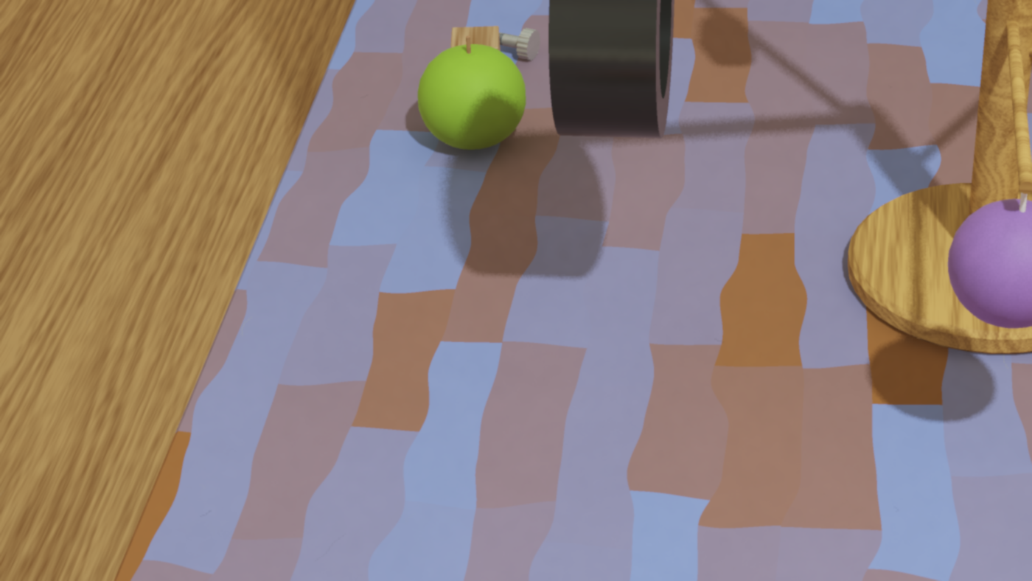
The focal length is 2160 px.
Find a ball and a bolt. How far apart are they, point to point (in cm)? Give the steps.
Ball: at (994, 264), depth ≈ 91.9 cm
Bolt: at (523, 43), depth ≈ 132.9 cm
Gap in the image plane ≈ 24.5 cm
Depth gap = 132.9 - 91.9 = 41.0 cm
Distance = √(gap in the image plane² + depth gap²) = √(24.5² + 41.0²) = 47.8 cm
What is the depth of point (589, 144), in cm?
125.4
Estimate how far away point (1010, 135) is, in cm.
106.5
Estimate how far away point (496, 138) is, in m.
1.236
